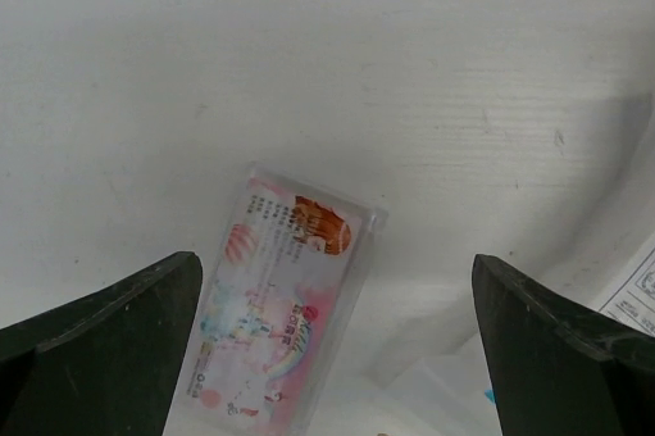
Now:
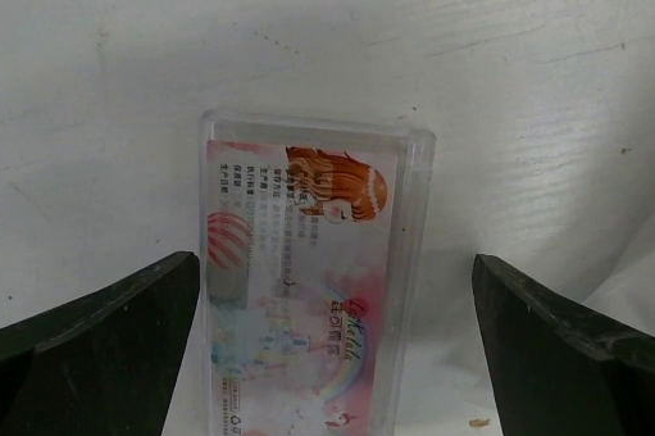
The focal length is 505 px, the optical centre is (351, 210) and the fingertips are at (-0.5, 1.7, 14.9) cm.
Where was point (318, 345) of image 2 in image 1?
[277, 334]
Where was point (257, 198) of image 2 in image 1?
[268, 221]
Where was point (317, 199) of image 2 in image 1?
[305, 233]
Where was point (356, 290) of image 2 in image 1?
[313, 301]
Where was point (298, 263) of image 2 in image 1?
[280, 272]
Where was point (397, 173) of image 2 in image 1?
[360, 230]
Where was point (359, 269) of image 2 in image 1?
[319, 286]
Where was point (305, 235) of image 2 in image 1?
[291, 254]
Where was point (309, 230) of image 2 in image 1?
[294, 251]
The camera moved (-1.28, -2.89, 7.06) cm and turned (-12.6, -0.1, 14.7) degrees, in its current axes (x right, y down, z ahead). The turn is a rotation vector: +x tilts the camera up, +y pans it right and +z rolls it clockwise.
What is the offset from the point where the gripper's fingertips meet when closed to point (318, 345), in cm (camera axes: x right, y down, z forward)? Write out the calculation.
Match in image 1: (277, 334)
Lens distortion: small
Without the rotation = (277, 334) rotated by (12.6, 0.1, -14.7) degrees = (299, 236)
Parallax in y = 236 - 345 = -109 px
Pixels from centre = 236 - 210 = 26 px
Depth = (focal length * move down - pixels from centre * move ahead) / parallax = (505 * (-2.89) - 26 * 7.06) / (-109) = (-1459.45 - 183.56) / (-109) = -1643.01 / (-109) = 15.1 cm
Right of the camera = (x - centre x) * depth / focal length = (318 - 351) * 15.1 / 505 = -1.0 cm
Down from the camera = (y - centre y) * depth / focal length = (345 - 210) * 15.1 / 505 = 4.0 cm
Offset = (right, down, depth) - fingertips = (-1.0, 4.0, 15.1) - (-0.5, 1.7, 14.9) = (-0.5, 2.3, 0.2) cm
Between the fingers? maybe
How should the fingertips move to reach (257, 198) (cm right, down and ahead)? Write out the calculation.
Match in image 1: (268, 221)
Lens distortion: small
Without the rotation = (268, 221) rotated by (12.6, 0.1, -14.7) degrees = (259, 131)
Parallax in y = 131 - 198 = -67 px
Pixels from centre = 131 - 210 = -79 px
Depth = (focal length * move down - pixels from centre * move ahead) / parallax = (505 * (-2.89) - (-79) * 7.06) / (-67) = (-1459.45 - (-557.74)) / (-67) = -901.71 / (-67) = 13.5 cm
Right of the camera = (x - centre x) * depth / focal length = (257 - 351) * 13.5 / 505 = -2.5 cm
Down from the camera = (y - centre y) * depth / focal length = (198 - 210) * 13.5 / 505 = -0.3 cm
Offset = (right, down, depth) - fingertips = (-2.5, -0.3, 13.5) - (-0.5, 1.7, 14.9) = (-2.0, -2.0, -1.4) cm
Between the fingers? no
